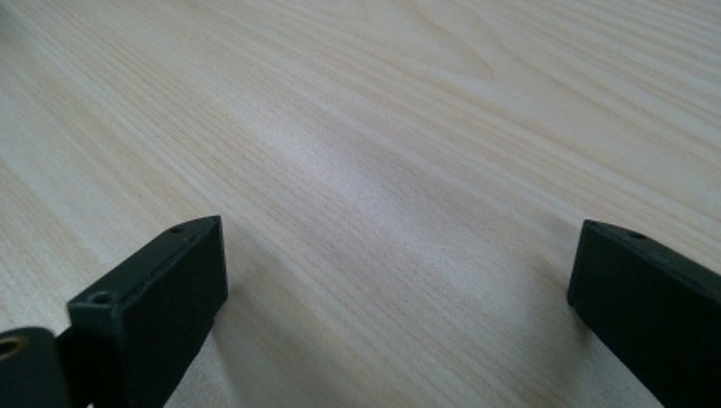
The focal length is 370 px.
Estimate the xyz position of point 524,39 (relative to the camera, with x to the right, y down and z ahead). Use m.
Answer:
(0.065, -0.064, 0.144)

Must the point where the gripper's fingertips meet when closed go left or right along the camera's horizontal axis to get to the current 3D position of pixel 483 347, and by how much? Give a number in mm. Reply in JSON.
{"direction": "right", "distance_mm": 23}

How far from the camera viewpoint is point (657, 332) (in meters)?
0.064

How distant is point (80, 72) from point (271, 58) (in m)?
0.072

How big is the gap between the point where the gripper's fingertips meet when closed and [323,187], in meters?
0.023

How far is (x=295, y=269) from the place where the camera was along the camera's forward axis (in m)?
0.103

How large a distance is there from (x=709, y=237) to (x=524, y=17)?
0.102m

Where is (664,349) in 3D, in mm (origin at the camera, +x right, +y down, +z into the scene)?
(52, 25, 63)

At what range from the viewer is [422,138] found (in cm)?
12.3

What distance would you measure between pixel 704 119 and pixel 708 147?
0.012 meters

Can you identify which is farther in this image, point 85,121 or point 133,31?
point 133,31

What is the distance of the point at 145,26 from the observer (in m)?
0.149

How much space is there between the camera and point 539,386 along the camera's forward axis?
0.090 m

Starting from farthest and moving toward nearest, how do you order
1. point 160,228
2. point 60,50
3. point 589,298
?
1. point 60,50
2. point 160,228
3. point 589,298

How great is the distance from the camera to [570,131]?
0.407 feet

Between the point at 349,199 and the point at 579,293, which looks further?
the point at 349,199

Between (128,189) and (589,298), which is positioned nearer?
(589,298)

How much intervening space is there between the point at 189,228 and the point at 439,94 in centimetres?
9.6

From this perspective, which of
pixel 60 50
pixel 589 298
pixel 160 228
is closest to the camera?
pixel 589 298

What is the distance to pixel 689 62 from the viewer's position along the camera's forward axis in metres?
0.138

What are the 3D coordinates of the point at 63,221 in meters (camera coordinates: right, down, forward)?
(-0.089, 0.005, 0.110)

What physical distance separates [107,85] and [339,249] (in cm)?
10.7

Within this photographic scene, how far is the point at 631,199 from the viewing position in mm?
112

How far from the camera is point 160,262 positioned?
0.062 m

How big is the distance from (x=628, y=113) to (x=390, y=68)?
85 mm

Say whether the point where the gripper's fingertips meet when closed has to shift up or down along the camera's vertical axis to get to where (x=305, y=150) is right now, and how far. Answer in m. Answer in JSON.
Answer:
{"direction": "up", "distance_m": 0.024}

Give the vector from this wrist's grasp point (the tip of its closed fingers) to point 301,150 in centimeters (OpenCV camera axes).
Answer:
(-2.8, -2.4, 0.9)
